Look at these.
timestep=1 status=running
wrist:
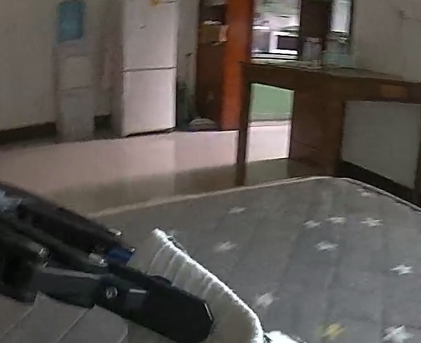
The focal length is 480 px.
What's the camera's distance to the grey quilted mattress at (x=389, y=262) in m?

Roughly 0.52 m.

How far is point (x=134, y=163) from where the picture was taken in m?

Roughly 3.68 m.

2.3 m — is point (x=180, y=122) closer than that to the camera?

No.

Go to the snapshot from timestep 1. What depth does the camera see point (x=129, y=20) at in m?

Roughly 4.02 m.

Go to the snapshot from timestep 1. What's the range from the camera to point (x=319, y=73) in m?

Roughly 2.17 m.

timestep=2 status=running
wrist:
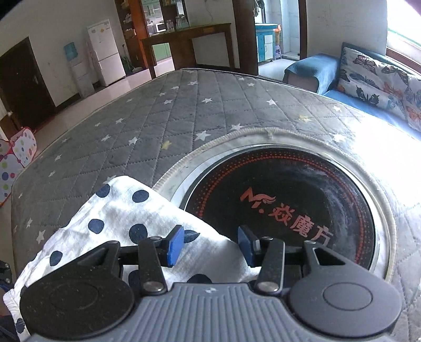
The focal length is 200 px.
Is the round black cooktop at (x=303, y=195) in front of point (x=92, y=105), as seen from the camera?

Yes.

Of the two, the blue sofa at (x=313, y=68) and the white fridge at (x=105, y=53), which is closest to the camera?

The blue sofa.

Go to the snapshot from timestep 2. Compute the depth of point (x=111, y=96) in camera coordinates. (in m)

Roughly 2.78 m.

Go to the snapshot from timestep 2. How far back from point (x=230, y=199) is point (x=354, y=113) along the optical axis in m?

Roughly 0.10 m.

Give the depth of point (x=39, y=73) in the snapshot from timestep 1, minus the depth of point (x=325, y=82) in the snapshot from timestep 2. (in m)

3.17 m.

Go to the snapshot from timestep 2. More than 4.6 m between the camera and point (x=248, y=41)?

No.

